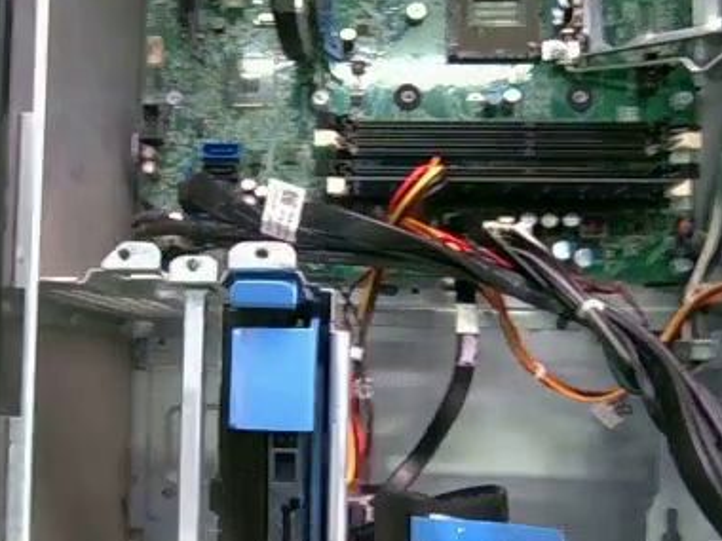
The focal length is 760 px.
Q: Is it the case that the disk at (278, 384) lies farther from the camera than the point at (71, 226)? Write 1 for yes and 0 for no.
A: 0
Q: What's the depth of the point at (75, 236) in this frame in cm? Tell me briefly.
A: Somewhere near 26 centimetres.
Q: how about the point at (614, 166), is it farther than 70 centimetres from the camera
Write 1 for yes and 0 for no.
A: 0
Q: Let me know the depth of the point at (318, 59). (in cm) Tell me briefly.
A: About 35 centimetres from the camera.
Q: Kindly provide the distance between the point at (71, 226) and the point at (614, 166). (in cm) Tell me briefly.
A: Around 22 centimetres.
